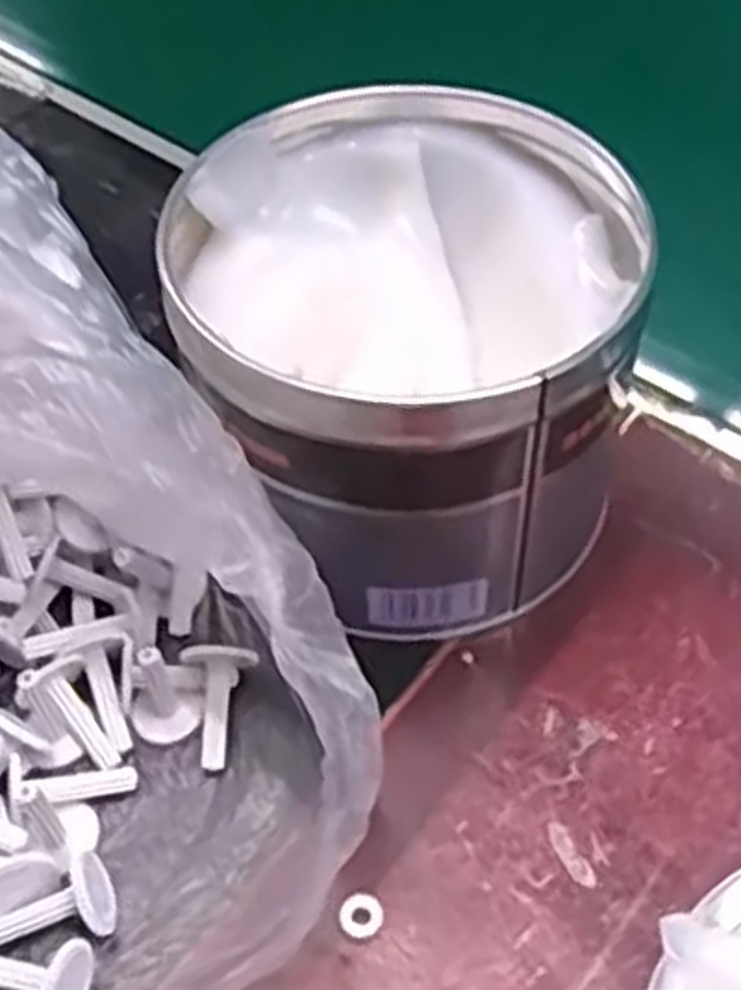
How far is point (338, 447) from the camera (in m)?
0.29
